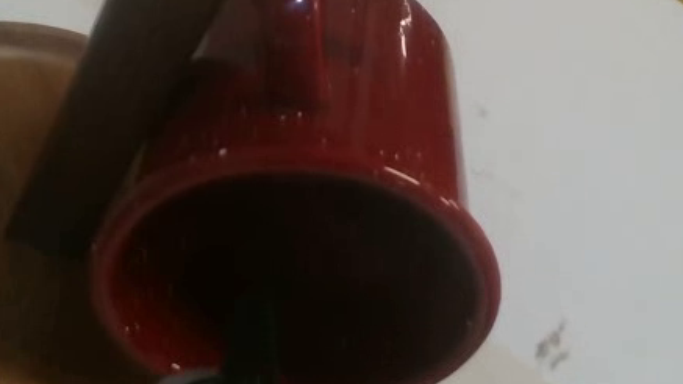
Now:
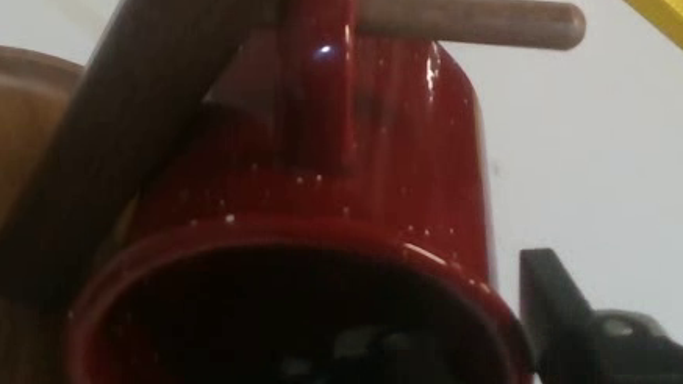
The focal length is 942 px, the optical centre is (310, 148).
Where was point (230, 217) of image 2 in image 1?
[223, 151]
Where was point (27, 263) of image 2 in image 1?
[51, 212]
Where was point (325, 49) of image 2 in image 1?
[297, 0]
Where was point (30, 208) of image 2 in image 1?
[50, 161]
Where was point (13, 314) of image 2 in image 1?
[41, 261]
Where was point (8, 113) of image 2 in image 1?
[24, 82]
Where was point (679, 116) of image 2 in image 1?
[662, 53]
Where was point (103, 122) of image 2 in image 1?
[109, 79]
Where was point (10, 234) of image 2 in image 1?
[34, 187]
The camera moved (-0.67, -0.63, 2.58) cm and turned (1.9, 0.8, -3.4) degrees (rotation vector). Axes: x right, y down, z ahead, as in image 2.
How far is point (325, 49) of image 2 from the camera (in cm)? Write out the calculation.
In image 1: (297, 0)
Lens distortion: small
Without the rotation = (297, 0) rotated by (-1.9, -0.8, 3.4) degrees = (292, 31)
Parallax in x = 292 - 325 = -33 px
Pixels from centre = 292 - 310 = -18 px
Depth = (focal length × move right - pixels from centre × move ahead) / parallax = (942 × (-0.67) - (-18) × 2.58) / (-33) = (-631.14 - (-46.44)) / (-33) = -584.7 / (-33) = 17.7 cm
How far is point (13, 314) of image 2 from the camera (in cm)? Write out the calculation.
In image 1: (41, 261)
Lens distortion: small
Without the rotation = (41, 261) rotated by (-1.9, -0.8, 3.4) degrees = (18, 277)
Parallax in y = 277 - 314 = -37 px
Pixels from centre = 277 - 148 = 129 px
Depth = (focal length × move down - pixels from centre × move ahead) / parallax = (942 × (-0.63) - 129 × 2.58) / (-37) = (-593.46 - 332.82) / (-37) = -926.28 / (-37) = 25.0 cm
